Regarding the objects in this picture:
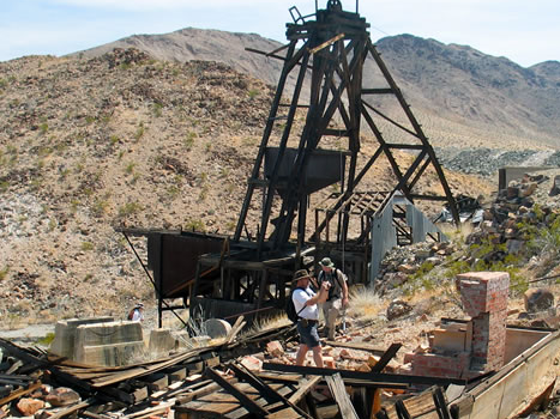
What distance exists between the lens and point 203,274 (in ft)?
58.3

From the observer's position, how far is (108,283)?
2922 centimetres

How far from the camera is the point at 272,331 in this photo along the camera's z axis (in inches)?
554

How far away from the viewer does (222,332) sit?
1354cm

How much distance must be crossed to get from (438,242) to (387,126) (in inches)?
2347

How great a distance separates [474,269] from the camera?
16.0m

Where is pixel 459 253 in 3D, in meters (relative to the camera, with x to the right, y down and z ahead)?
(4.09, 0.99, 17.25)

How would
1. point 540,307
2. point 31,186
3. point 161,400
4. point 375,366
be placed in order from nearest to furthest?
point 375,366 → point 161,400 → point 540,307 → point 31,186

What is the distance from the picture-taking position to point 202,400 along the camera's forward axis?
664 centimetres

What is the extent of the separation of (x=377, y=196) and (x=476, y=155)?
34.4 meters

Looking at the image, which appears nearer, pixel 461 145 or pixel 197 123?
pixel 197 123

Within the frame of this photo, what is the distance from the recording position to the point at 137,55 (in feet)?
156

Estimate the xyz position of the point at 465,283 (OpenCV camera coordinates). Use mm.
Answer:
(2253, 893, 9172)

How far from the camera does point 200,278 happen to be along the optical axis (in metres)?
17.8

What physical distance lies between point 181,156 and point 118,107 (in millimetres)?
5650

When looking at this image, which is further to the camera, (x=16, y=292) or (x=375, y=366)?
(x=16, y=292)

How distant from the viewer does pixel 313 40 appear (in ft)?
57.3

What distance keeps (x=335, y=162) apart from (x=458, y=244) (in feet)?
11.5

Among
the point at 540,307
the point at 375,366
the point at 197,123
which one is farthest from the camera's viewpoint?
the point at 197,123

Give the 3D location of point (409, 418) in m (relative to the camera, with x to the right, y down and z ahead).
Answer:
(1.18, 1.90, 6.83)

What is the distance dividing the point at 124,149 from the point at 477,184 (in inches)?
733

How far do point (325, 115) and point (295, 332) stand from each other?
592 centimetres

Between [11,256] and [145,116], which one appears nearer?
[11,256]
